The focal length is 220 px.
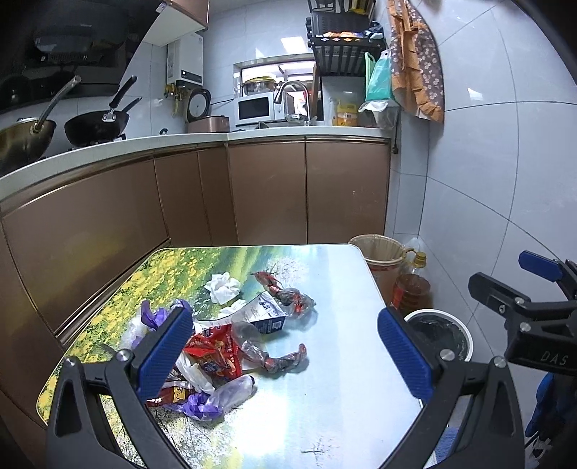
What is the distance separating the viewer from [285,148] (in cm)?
111.2

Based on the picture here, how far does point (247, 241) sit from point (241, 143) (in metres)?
0.616

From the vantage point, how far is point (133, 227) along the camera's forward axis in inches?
22.92

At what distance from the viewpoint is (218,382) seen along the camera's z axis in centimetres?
22.3

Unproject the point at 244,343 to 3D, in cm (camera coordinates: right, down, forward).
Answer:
(-5.1, 12.4, 25.0)

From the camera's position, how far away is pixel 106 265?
1.564 feet

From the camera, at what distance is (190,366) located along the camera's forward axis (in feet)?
0.671

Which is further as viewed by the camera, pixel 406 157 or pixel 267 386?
pixel 406 157

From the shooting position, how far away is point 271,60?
1.379 m

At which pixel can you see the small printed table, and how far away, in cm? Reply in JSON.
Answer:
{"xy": [324, 397], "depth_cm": 21.6}

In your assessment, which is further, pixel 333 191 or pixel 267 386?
pixel 333 191

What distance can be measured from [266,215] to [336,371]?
3.681 ft

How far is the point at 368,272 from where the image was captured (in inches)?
17.51

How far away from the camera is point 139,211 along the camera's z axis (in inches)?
23.72

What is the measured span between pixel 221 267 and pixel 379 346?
374mm

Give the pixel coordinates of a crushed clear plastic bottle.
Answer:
(234,392)

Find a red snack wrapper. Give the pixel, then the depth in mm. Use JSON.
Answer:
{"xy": [213, 351], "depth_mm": 216}

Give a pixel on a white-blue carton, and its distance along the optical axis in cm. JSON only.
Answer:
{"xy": [269, 316], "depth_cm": 31.1}

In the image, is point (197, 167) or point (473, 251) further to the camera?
point (197, 167)

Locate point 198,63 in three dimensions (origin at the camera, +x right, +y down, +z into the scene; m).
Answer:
(-0.705, -1.459, 1.248)

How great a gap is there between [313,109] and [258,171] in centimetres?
73.8
